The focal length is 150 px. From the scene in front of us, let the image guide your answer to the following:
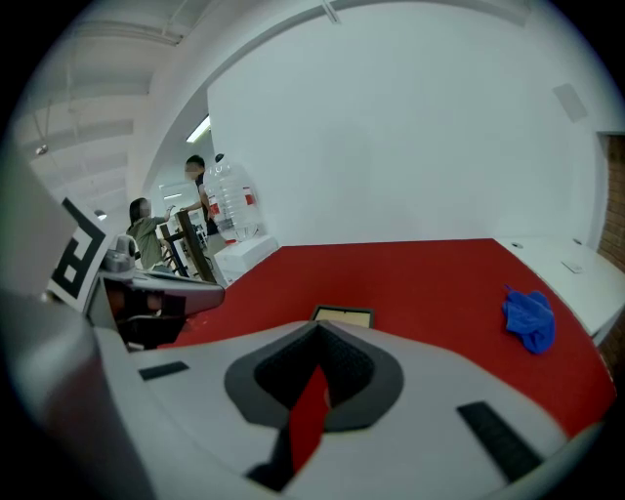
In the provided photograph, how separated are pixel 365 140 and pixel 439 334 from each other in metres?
0.733

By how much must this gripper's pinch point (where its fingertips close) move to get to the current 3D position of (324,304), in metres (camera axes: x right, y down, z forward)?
(0.033, 0.110, 0.302)

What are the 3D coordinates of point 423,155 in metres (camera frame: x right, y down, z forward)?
(0.459, -0.392, 0.485)

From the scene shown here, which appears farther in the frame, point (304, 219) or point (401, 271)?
point (304, 219)

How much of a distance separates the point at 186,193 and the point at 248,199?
14.460 feet

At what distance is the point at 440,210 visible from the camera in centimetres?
54.0

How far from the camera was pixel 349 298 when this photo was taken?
409 millimetres

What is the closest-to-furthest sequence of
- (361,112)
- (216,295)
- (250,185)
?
(216,295)
(361,112)
(250,185)

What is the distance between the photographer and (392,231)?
0.666 metres

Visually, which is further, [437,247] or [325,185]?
[325,185]

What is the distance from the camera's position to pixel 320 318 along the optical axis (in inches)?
13.65

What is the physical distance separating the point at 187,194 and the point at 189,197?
127mm

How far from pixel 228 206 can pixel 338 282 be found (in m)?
0.694

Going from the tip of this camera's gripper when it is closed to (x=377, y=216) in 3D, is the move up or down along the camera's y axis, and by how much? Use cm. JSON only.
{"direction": "up", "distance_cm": 20.2}

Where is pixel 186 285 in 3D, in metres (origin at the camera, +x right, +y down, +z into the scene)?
(-0.124, 0.037, 0.112)

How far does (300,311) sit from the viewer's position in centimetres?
39.8

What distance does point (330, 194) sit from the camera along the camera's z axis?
0.707 m

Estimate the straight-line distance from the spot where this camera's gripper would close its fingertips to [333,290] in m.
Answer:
0.364

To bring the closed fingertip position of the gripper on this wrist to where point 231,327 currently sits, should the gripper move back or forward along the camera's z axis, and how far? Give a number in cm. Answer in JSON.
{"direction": "forward", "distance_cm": 25.9}

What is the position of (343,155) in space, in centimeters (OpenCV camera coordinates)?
(12.8, -42.3, 60.9)

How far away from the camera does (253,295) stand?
0.508m

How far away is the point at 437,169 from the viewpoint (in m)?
0.483

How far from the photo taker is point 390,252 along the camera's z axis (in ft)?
1.956

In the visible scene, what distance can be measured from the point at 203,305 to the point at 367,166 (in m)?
0.721

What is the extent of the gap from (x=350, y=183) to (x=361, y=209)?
0.450 ft

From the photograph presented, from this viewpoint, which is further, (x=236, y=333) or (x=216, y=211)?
(x=216, y=211)

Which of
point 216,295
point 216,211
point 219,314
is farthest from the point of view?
point 216,211
